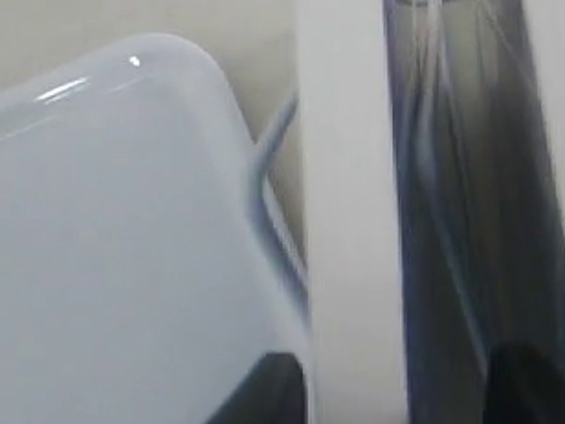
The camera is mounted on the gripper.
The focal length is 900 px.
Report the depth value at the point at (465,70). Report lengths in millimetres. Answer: Approximately 314 mm.
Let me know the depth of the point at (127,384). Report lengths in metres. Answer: Roughly 0.330 m from the viewpoint.
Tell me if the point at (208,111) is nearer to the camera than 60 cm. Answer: Yes
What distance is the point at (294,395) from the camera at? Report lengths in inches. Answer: Its depth is about 4.1 in.
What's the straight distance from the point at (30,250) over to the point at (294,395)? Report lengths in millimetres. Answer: It comes to 260 mm.
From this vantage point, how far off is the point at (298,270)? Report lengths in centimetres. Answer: Maybe 32.1 cm.
